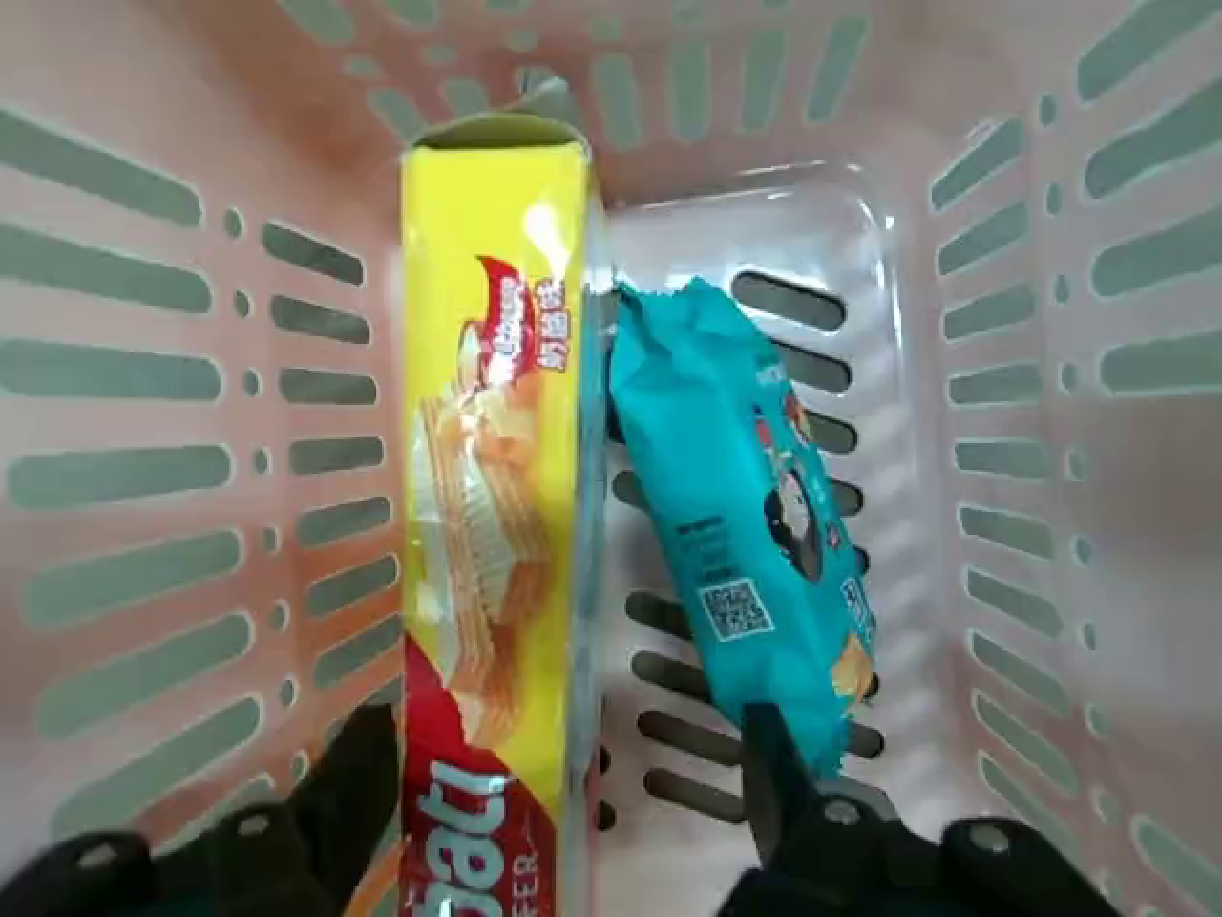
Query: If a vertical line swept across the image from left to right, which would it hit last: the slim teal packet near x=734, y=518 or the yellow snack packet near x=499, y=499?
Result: the slim teal packet
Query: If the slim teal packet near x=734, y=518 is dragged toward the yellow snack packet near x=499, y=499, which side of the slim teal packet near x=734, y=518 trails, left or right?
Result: right
